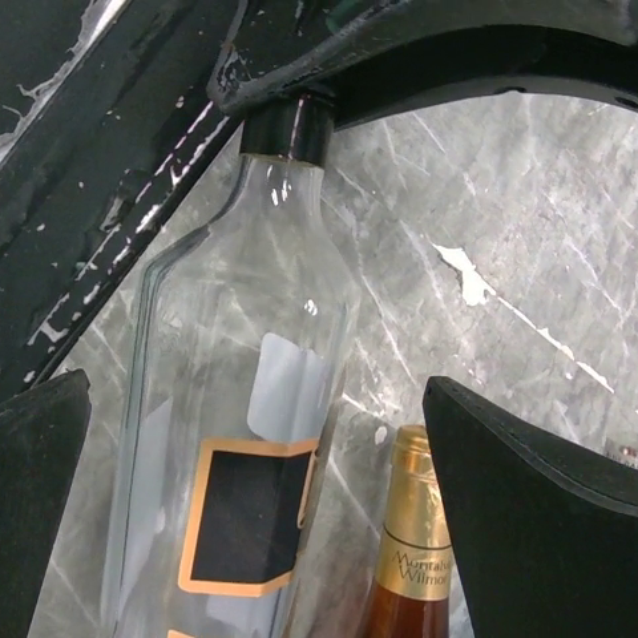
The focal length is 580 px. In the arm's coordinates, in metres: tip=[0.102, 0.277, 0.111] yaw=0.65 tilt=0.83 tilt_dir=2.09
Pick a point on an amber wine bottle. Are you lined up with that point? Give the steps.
Amber wine bottle: pixel (407, 604)
Where the gripper would land if lowered vertically: (228, 346)
Gap right in the picture ≈ 0.065 m
Gap up in the picture ≈ -0.095 m
Picture right, in the arm's axes = (cos(yaw), sin(yaw)) = (cos(0.65), sin(0.65)) = (0.796, 0.605)
Picture up, in the arm's axes = (-sin(yaw), cos(yaw)) = (-0.605, 0.796)
Move = gap right × picture right + gap up × picture up = 0.065 × (0.796, 0.605) + (-0.095) × (-0.605, 0.796) = (0.109, -0.036) m
Target = tip + move = (0.102, 0.277) + (0.109, -0.036) = (0.211, 0.241) m
Distance to move = √(0.109² + (-0.036)²) = 0.115 m
Lined up (within 0.02 m)? 0.115 ≥ 0.02, so no
